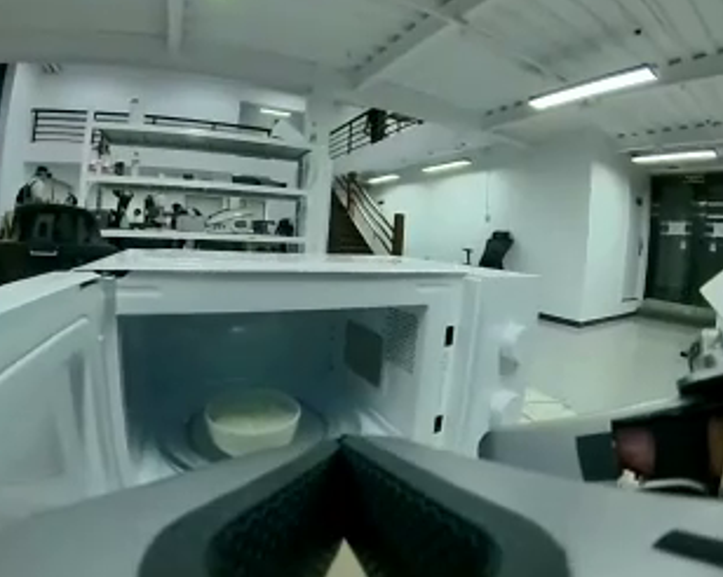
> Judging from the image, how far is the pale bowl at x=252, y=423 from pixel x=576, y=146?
Just about 5.6 m.
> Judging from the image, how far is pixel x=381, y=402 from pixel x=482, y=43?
Just about 3.5 m.
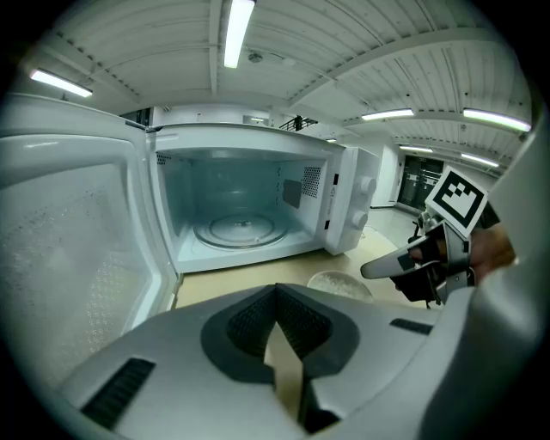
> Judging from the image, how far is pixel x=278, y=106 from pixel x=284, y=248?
Just about 3.9 m.
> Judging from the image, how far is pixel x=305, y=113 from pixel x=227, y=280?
Just about 4.3 m.
